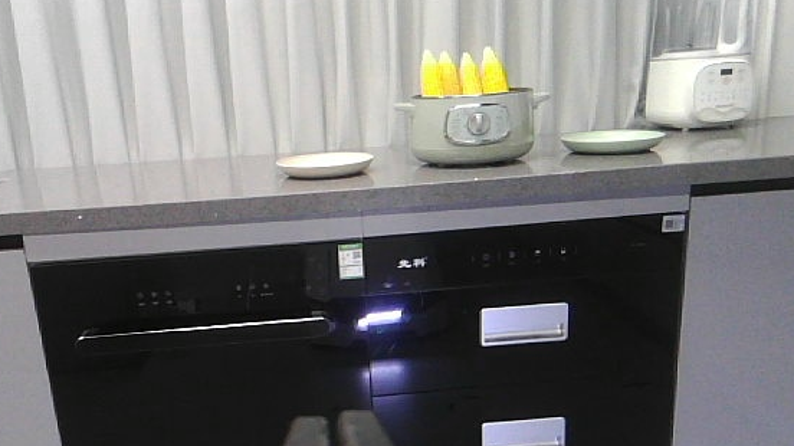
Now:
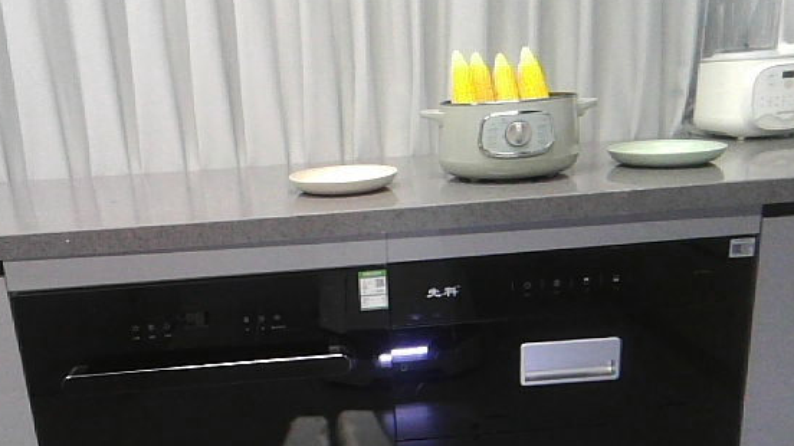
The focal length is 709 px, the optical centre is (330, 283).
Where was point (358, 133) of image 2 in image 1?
[340, 123]
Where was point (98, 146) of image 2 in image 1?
[100, 136]
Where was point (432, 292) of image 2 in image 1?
[402, 263]
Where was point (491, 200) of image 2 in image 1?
[453, 181]
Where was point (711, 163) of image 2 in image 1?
[650, 150]
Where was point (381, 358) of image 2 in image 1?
[359, 322]
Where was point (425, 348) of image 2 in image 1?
[398, 313]
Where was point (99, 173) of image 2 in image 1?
[101, 161]
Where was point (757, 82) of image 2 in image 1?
[698, 79]
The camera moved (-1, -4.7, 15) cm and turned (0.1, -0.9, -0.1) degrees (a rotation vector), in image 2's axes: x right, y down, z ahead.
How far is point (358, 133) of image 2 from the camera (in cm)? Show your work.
In image 1: (340, 123)
Lens distortion: small
With the camera's turn undone = (340, 123) rotated by (-0.1, 0.9, 0.1) degrees = (351, 124)
Disparity in y = 124 - 133 = -9 px, too small to triangulate
Depth by eye: about 166.6 cm
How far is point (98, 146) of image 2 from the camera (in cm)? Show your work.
In image 1: (100, 136)
Lens distortion: small
With the camera's turn undone = (100, 136) rotated by (-0.1, 0.9, 0.1) degrees = (113, 138)
Disparity in x = 113 - 98 = 15 px
Pixels from centre = 113 - 330 = -217 px
Depth = (focal length * move right - pixels from centre * move ahead) / disparity = (709 * (-1) - (-217) * 15) / 15 = (-709 - (-3255)) / 15 = 2546 / 15 = 169.7 cm
